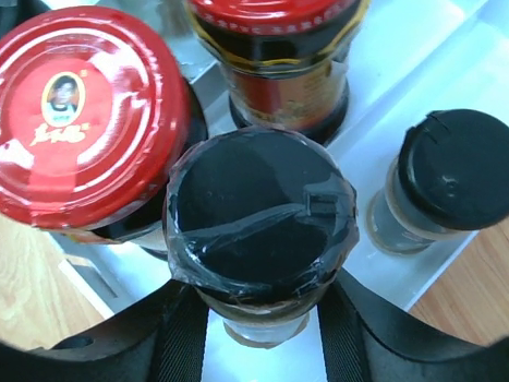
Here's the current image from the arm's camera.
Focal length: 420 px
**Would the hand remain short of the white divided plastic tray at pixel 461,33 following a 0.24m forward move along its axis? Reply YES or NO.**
NO

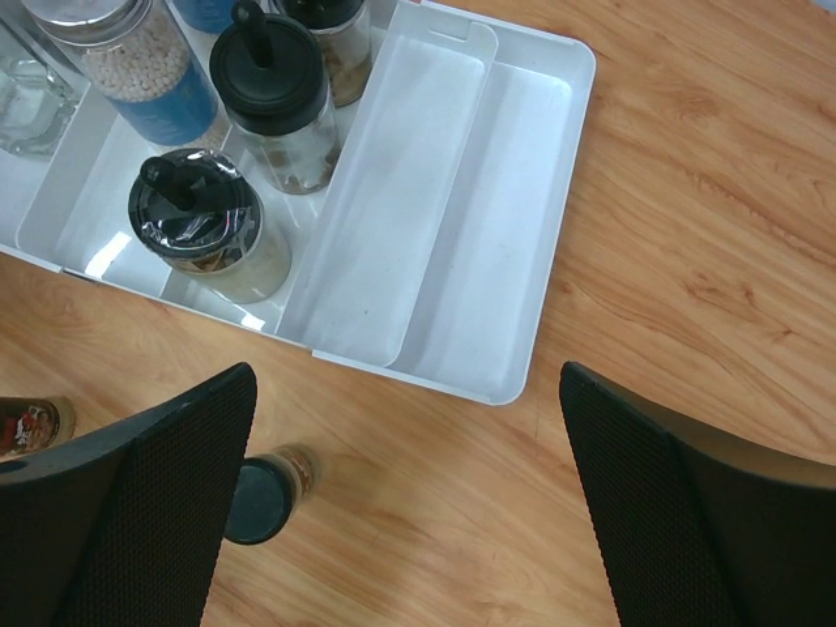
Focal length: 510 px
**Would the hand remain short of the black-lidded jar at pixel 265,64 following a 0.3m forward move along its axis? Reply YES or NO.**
NO

